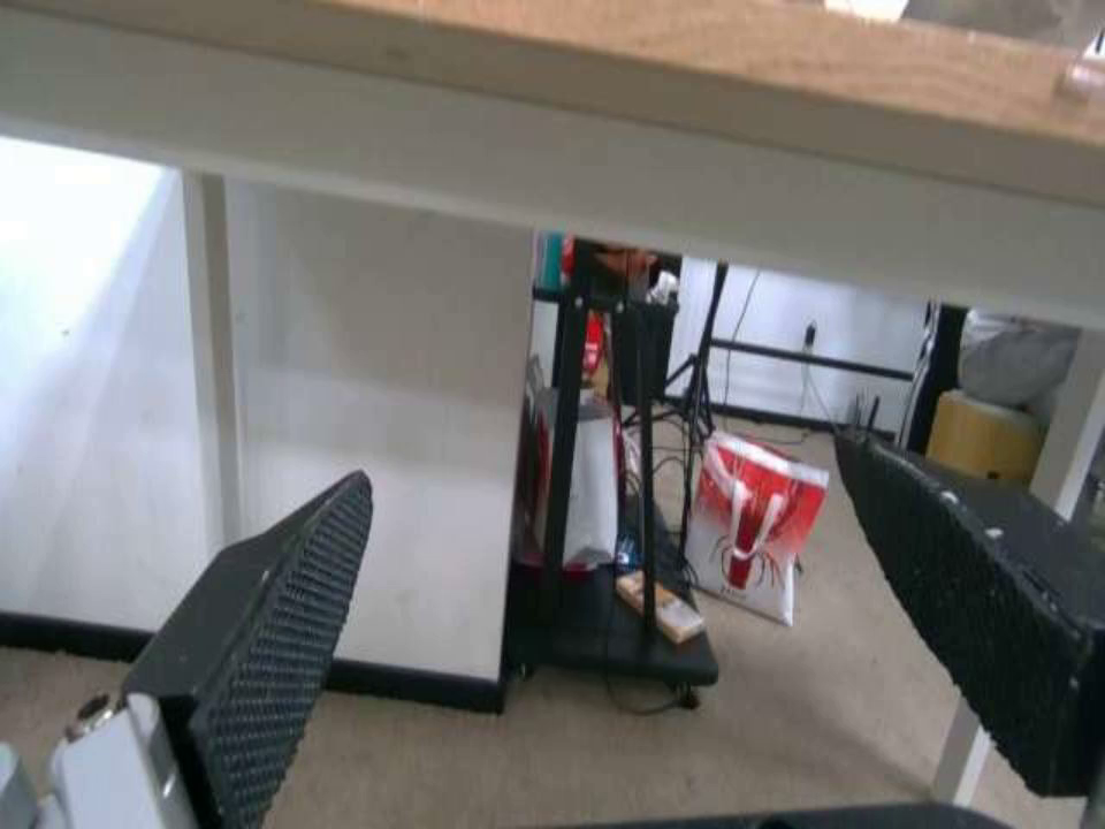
How wide should I open the fingers to get around the bag near x=757, y=499 (m)? Tell me briefly.
Answer:
I'd put it at 0.27 metres.
The bag near x=757, y=499 is how far from the camera (m)? Tell me briefly.
Answer:
The camera is 1.34 metres from the bag near x=757, y=499.
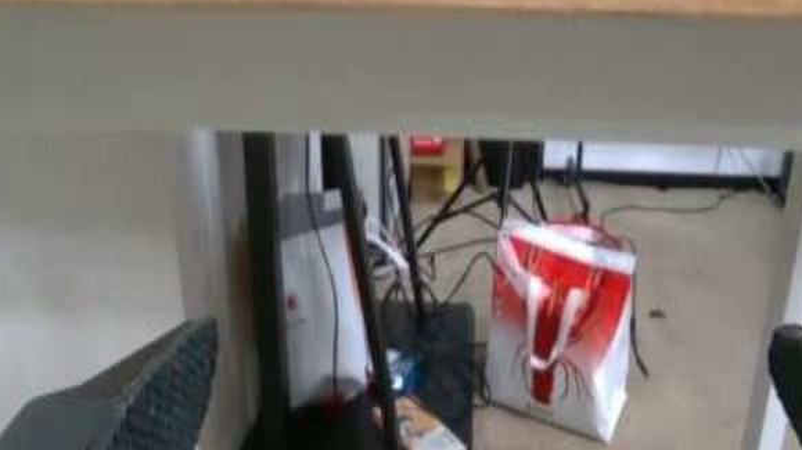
The bag near x=563, y=295 is how far from the camera (m)? Tell me briefly.
Answer:
The camera is 1.33 metres from the bag near x=563, y=295.
